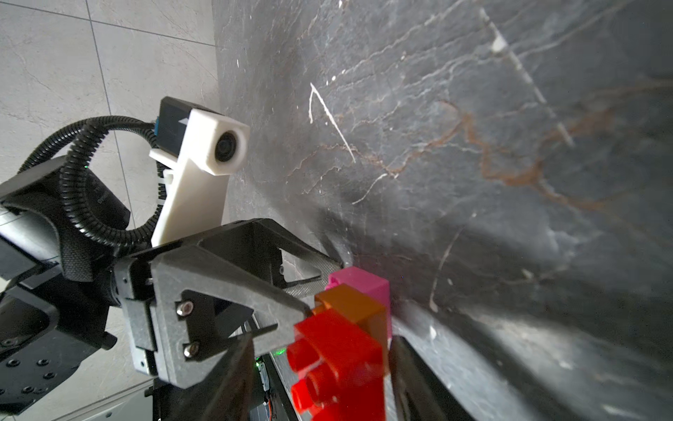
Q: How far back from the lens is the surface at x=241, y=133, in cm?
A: 14.7 cm, roughly.
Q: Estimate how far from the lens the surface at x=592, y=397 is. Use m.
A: About 0.066 m.
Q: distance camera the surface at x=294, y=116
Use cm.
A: Around 19.3 cm.
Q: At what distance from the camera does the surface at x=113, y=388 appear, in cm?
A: That's 54.5 cm.
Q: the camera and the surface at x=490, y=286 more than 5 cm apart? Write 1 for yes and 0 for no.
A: 1
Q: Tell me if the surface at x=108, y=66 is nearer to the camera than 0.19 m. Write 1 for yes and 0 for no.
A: 0
